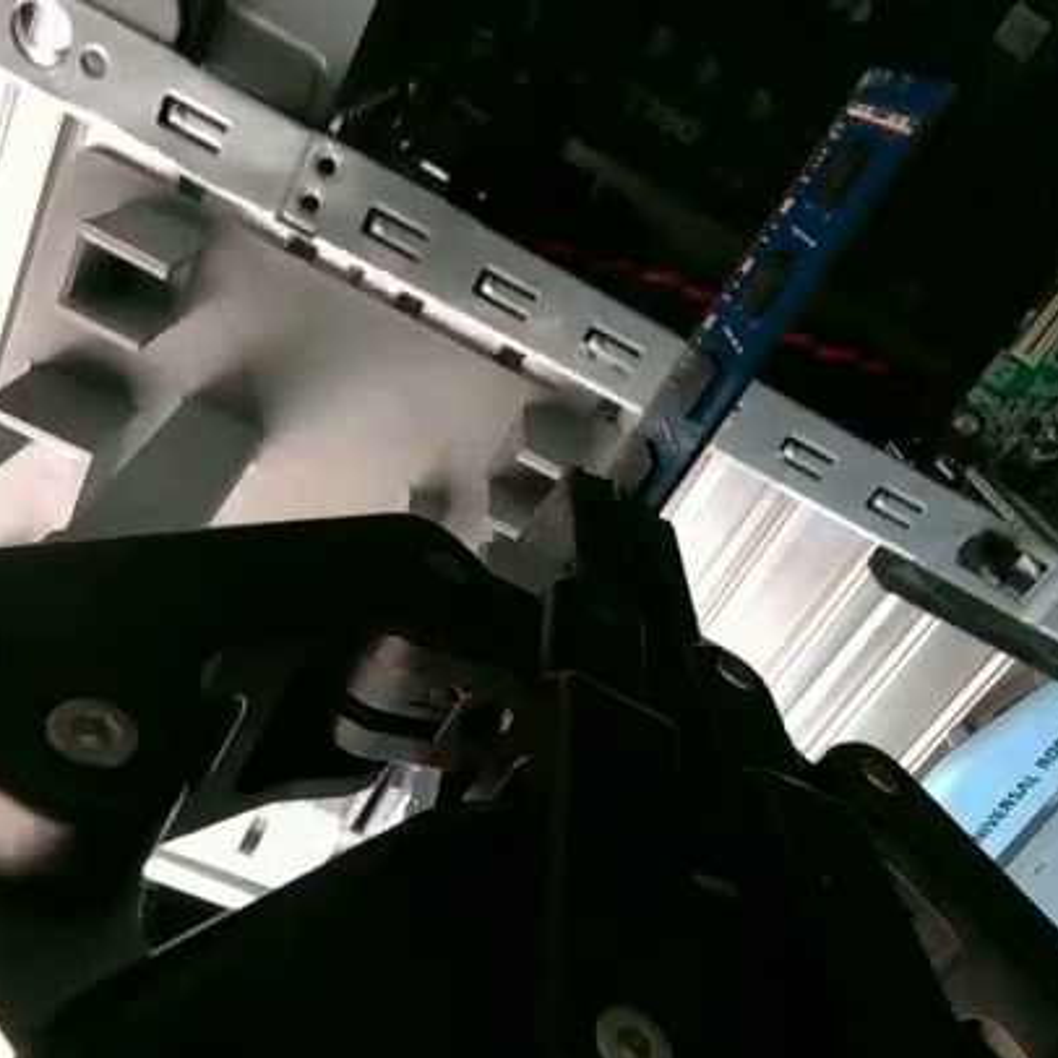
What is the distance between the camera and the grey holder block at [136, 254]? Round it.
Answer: Roughly 12 in.
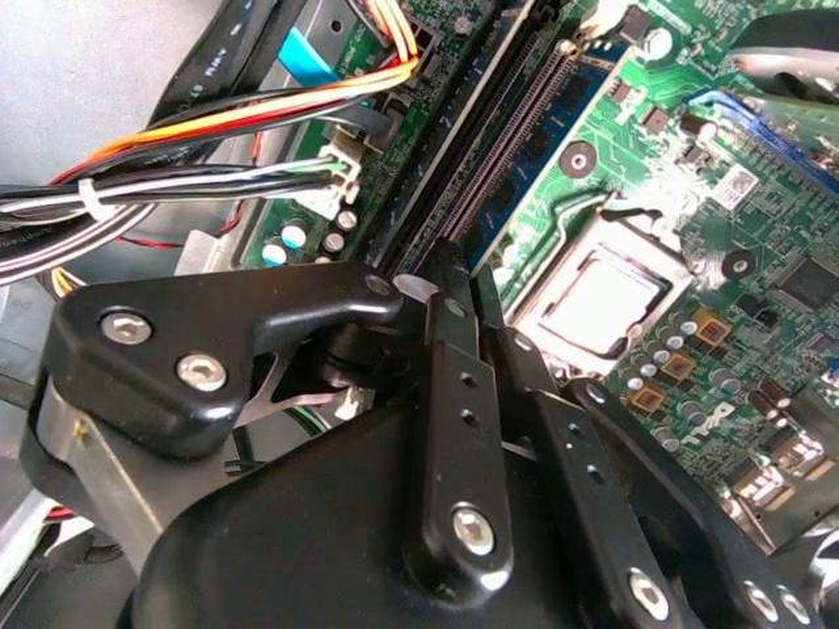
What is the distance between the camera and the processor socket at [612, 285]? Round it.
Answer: Roughly 7 in.
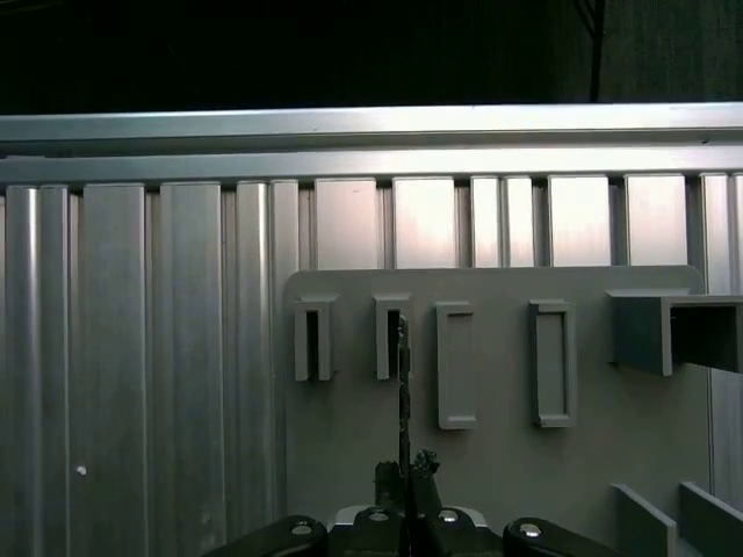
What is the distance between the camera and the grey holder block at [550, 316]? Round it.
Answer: Roughly 9 in.
